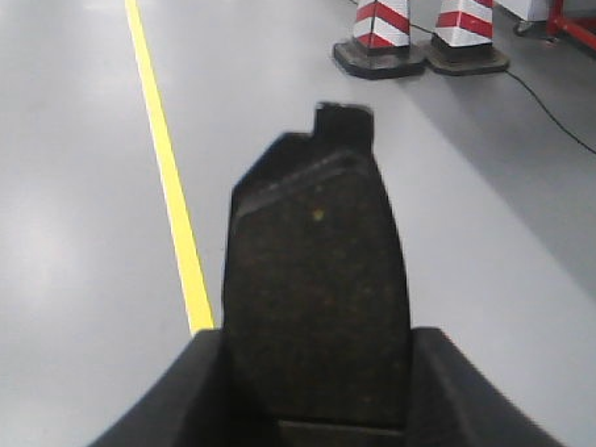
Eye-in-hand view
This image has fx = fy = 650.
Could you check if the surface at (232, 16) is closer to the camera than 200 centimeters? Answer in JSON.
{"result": false}

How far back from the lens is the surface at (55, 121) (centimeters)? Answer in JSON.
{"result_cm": 236.1}

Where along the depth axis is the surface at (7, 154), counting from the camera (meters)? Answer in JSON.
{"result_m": 2.183}

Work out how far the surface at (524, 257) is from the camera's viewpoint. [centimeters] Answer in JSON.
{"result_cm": 179.6}

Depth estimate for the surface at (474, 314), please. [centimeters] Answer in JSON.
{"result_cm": 160.7}

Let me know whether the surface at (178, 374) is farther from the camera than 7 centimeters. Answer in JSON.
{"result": true}

